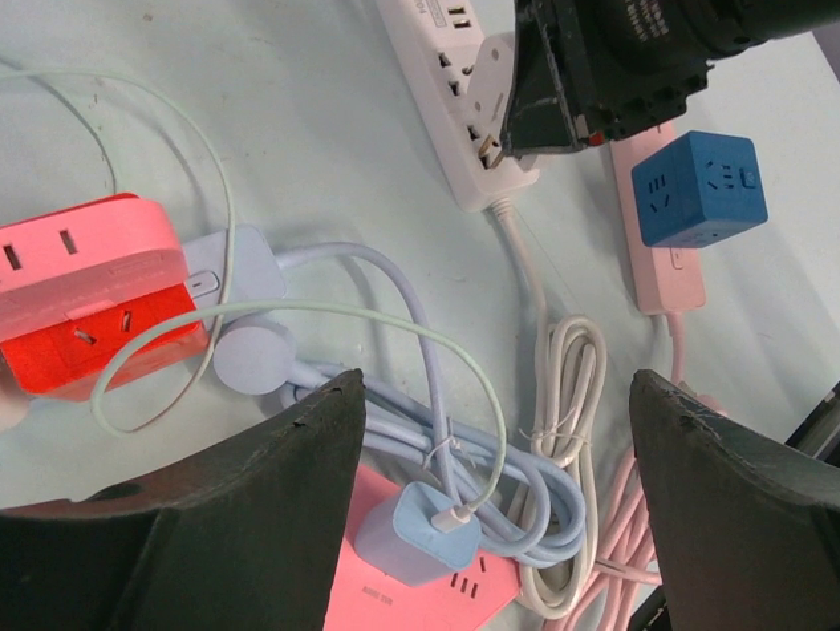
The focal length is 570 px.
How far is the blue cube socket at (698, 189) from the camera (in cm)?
36.5
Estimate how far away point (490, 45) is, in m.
0.307
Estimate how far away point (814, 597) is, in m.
0.063
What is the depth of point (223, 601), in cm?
7.3
